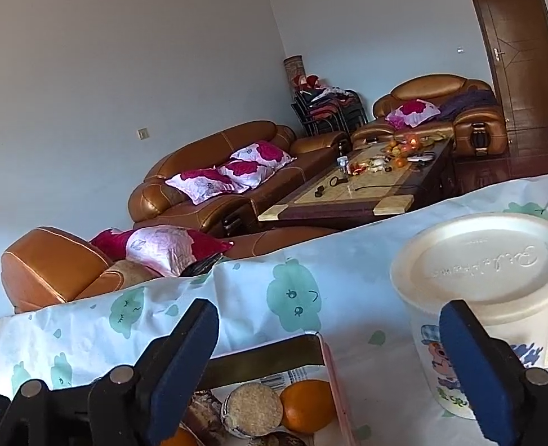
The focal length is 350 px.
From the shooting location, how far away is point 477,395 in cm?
7.4

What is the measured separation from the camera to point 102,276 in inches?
45.67

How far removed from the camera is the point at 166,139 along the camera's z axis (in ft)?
9.802

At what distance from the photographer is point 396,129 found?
10.297 ft

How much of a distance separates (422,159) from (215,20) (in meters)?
2.990

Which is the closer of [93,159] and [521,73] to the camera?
[93,159]

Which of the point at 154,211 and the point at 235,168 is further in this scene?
the point at 235,168

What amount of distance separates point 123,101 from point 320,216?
2.123 meters

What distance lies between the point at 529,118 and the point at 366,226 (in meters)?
4.210

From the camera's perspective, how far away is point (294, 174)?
2.803 meters

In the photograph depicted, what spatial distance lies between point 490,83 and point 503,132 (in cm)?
115.4

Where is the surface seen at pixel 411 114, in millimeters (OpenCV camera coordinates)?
(1326, -1061, 3068)

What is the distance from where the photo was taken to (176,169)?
2738 millimetres

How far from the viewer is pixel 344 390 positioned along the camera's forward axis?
220 mm

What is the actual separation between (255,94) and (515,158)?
2924 millimetres

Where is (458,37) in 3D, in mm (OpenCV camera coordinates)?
(2064, -2168, 3173)

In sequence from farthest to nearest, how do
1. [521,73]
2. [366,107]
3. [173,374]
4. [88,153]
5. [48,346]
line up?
[366,107], [521,73], [88,153], [48,346], [173,374]

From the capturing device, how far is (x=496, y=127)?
252.8cm

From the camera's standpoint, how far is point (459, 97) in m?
2.947

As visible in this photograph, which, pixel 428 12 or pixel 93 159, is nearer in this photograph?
pixel 93 159

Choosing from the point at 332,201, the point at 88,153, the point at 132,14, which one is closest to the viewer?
the point at 332,201

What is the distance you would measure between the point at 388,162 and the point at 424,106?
64.70 inches

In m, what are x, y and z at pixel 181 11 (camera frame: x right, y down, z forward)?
(-1.060, -2.177, 3.062)
